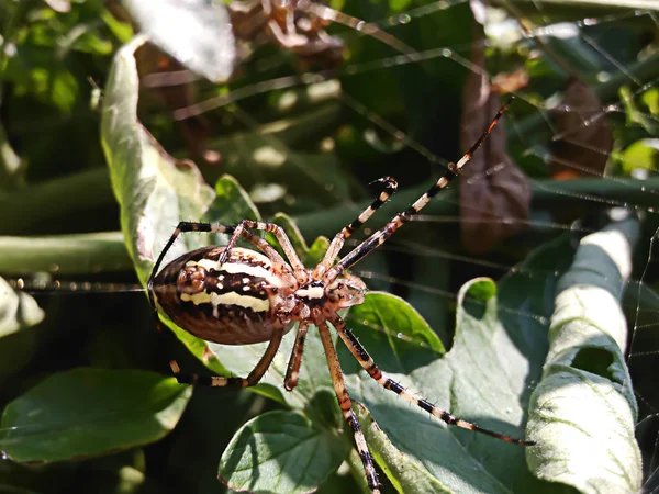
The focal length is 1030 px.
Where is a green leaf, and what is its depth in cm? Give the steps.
Position in the image: (145, 172)
Edge pixels: (116, 54), (169, 258)
Span in the image = √((169 − 116)² + (258 − 54)²) = 211 px
Real span ≈ 2.0 cm
Distance from the camera = focal length × real span / span in the image = 1030 × 2.0 / 211 = 9.8 cm
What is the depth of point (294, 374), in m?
0.093
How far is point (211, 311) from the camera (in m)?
0.092
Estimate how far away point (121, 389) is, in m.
0.096
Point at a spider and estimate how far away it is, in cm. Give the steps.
Position in the image: (286, 301)
Edge pixels: (147, 284), (533, 442)
Span in the image = √((533 − 147)² + (442 − 284)²) = 417 px
Real span ≈ 4.0 cm
Distance from the camera = focal length × real span / span in the image = 1030 × 4.0 / 417 = 9.9 cm
